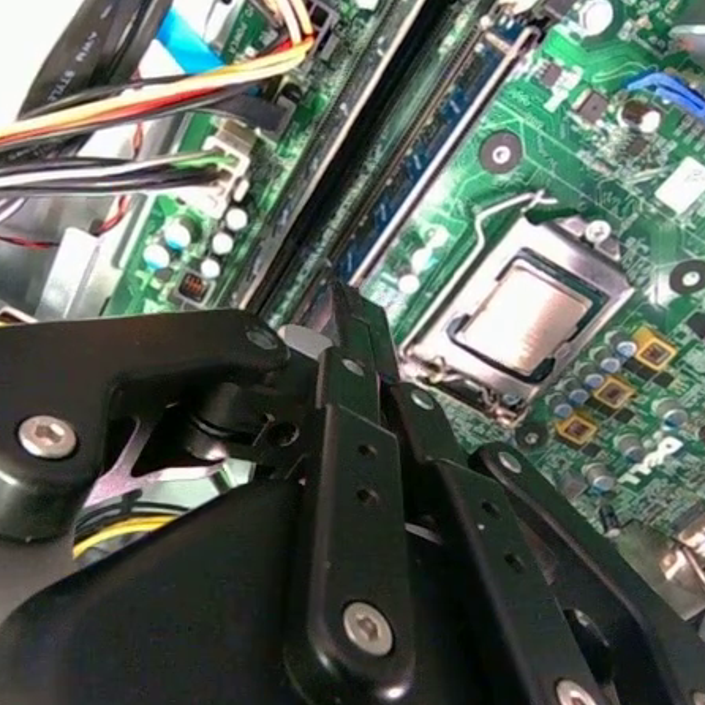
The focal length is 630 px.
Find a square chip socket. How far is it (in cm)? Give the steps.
Location: (511, 323)
Endpoints: (447, 391), (585, 240)
Apparent size = √((585 − 447)² + (391 − 240)²) = 205 px
True size ≈ 6.5 cm
Depth = focal length × true size ÷ apparent size = 630 × 6.5 ÷ 205 = 20.0 cm
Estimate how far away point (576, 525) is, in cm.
11.1
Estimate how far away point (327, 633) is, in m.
0.06
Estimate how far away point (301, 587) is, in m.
0.07
